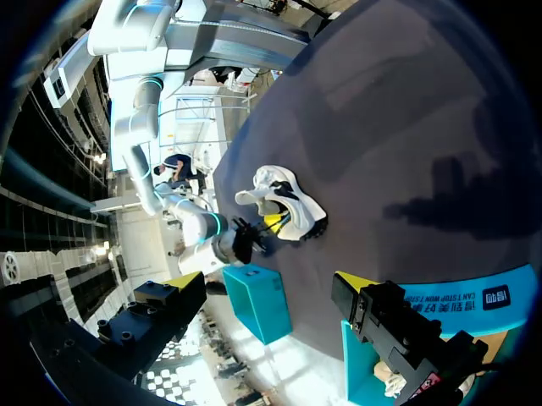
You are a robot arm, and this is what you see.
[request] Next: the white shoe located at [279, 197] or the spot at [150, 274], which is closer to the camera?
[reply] the white shoe located at [279, 197]
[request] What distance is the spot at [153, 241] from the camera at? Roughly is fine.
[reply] approximately 18 feet
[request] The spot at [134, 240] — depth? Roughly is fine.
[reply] approximately 17 feet
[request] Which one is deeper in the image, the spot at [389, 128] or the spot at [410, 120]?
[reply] the spot at [389, 128]
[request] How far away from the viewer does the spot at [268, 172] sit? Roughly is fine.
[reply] approximately 2 feet
